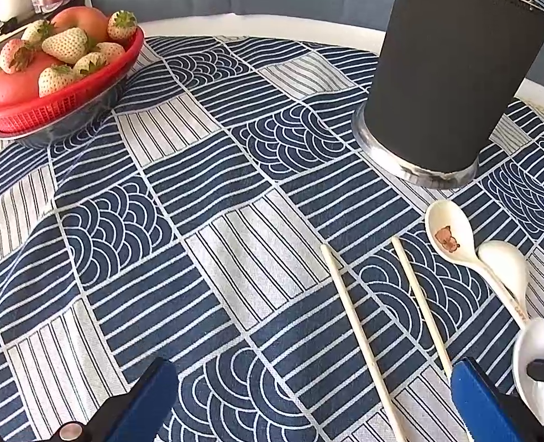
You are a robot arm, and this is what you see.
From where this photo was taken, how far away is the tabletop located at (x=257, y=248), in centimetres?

21.0

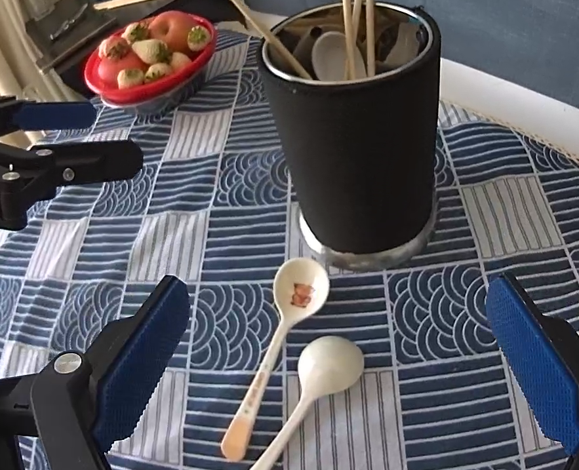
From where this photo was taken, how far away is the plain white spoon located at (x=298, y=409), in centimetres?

24.8

